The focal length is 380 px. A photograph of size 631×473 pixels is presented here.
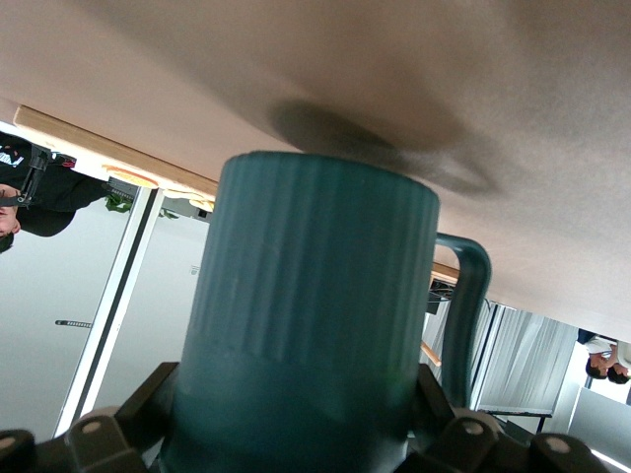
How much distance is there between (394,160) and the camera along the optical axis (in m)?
0.136

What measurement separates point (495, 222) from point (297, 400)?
0.127 metres

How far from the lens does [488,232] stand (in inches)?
8.07

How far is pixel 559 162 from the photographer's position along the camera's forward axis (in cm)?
9.4

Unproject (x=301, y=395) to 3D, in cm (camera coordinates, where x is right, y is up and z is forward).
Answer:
(-0.5, -4.1, 10.1)

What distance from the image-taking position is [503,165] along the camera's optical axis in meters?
0.108

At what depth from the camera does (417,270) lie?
11.5cm

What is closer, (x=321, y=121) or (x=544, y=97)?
(x=544, y=97)

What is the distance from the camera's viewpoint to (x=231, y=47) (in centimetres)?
9.2

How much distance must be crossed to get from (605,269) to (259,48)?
0.680ft

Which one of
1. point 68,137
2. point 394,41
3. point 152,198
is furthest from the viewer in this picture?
point 152,198

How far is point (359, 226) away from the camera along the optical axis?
0.103 m

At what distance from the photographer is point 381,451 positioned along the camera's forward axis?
110mm

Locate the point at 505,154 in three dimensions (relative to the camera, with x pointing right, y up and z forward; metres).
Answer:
(0.050, 0.023, 0.101)

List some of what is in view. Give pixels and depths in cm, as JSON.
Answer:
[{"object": "cup", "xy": [315, 296], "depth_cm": 10.1}]

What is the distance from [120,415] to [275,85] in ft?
0.352

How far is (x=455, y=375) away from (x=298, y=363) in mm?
77

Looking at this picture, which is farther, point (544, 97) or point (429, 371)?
point (429, 371)
